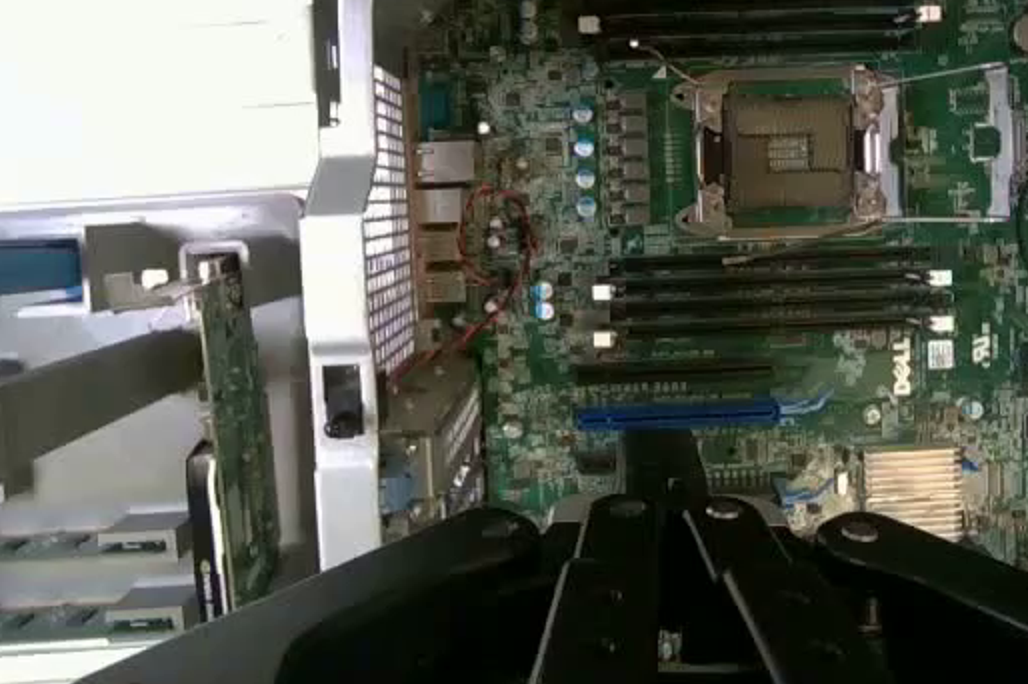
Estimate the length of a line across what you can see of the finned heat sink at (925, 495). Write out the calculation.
Physical span ≈ 4.6 cm
Edges: (865, 495), (963, 495)
Span in the image = 963 - 865 = 98 px
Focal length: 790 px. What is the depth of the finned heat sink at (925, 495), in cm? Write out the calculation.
Distance from the camera = focal length · physical span / span in the image = 790 · 4.6 / 98 = 37.1 cm
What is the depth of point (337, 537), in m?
0.210
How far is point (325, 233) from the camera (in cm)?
20.7
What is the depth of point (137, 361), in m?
0.341
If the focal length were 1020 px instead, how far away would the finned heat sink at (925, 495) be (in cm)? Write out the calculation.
Distance from the camera = focal length · physical span / span in the image = 1020 · 4.6 / 98 = 47.9 cm
